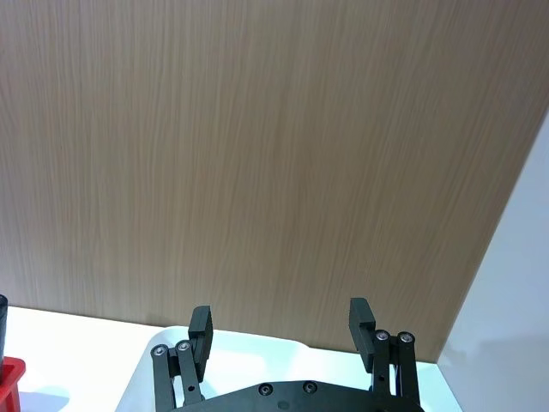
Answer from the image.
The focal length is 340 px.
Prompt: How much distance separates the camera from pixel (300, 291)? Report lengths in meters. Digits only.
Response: 0.521

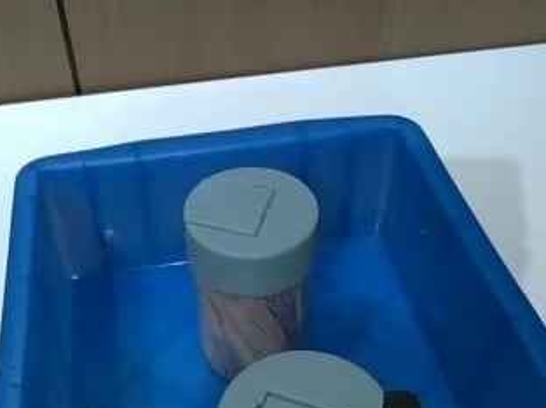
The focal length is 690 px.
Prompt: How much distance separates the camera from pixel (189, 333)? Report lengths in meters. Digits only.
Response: 0.304

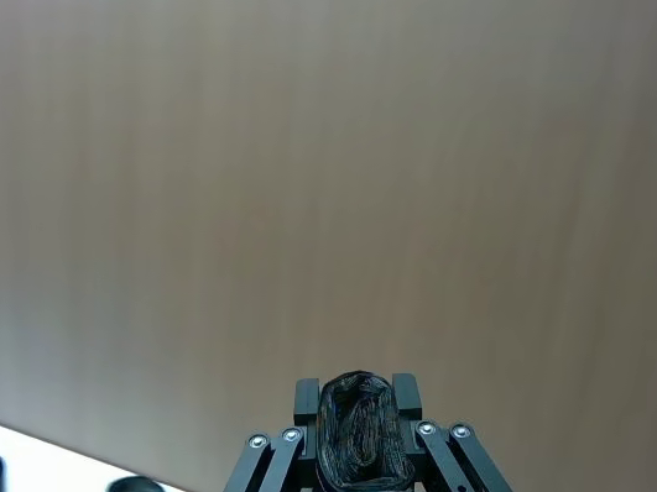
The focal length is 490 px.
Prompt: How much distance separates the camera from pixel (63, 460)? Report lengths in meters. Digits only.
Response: 0.591

